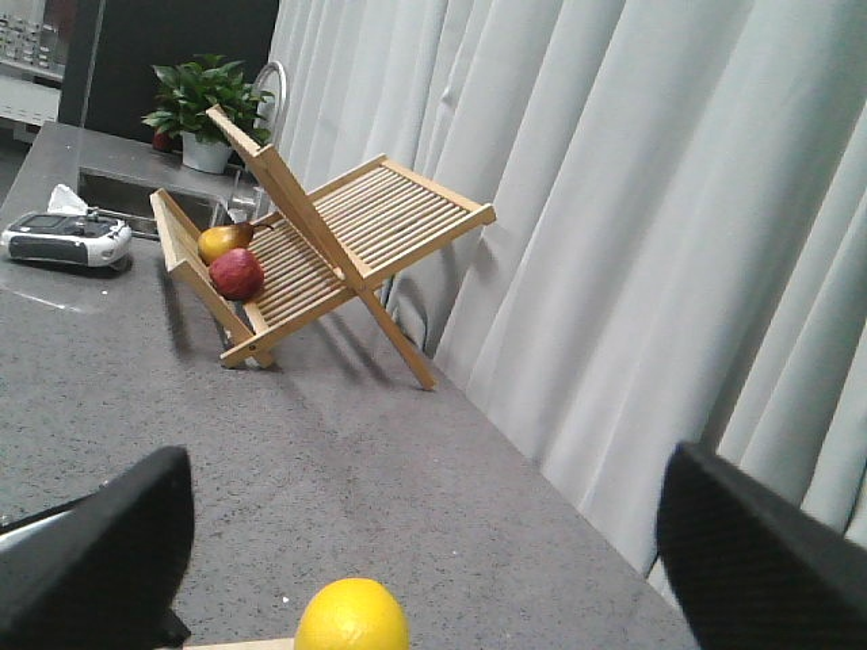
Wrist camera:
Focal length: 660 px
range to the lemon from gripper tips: 12 in
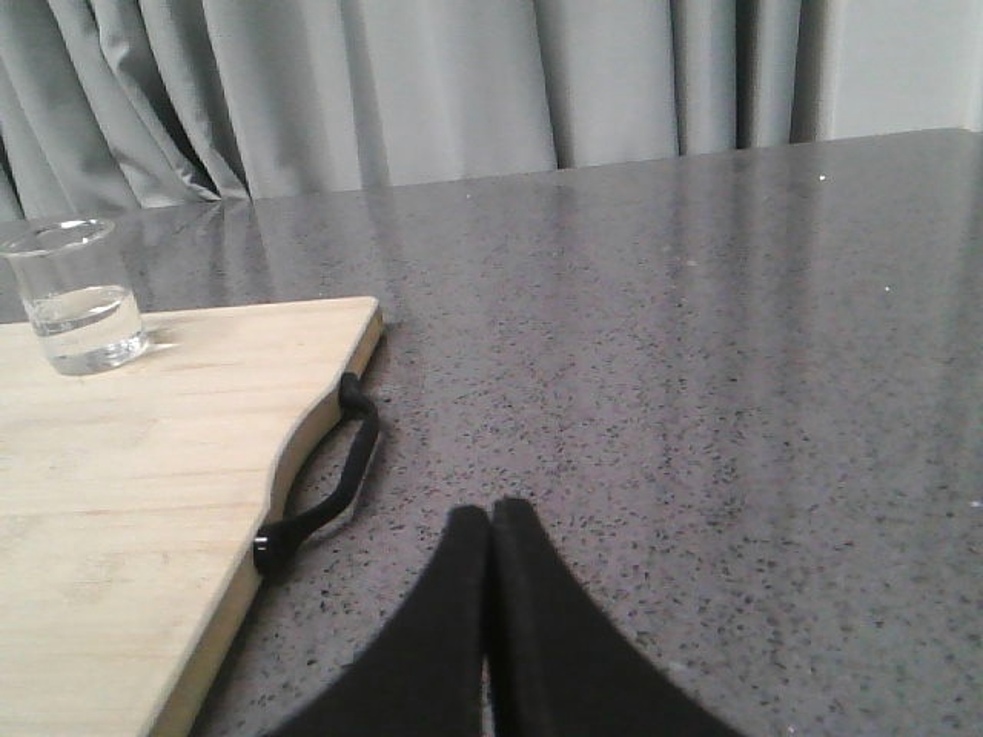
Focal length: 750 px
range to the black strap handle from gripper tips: 5 in
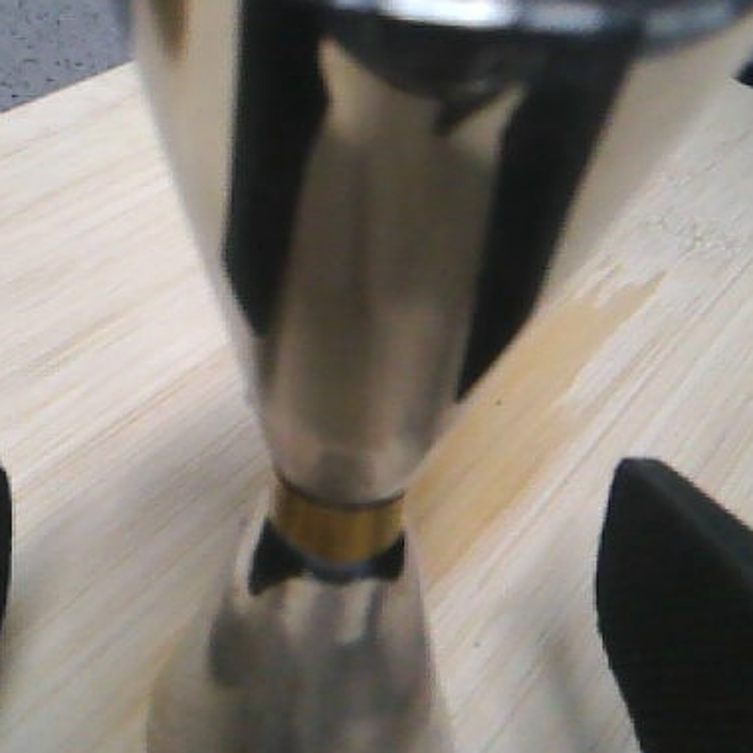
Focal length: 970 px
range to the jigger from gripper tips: 3 in
